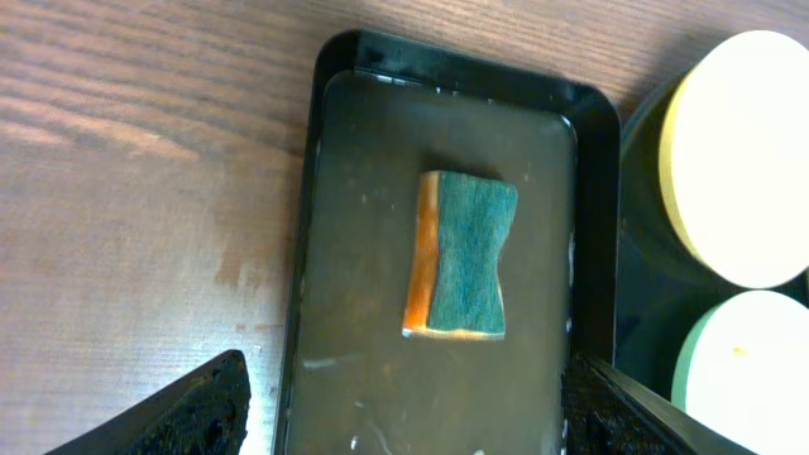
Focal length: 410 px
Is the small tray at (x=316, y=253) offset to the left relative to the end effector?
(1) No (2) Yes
2
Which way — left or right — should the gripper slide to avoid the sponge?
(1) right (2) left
2
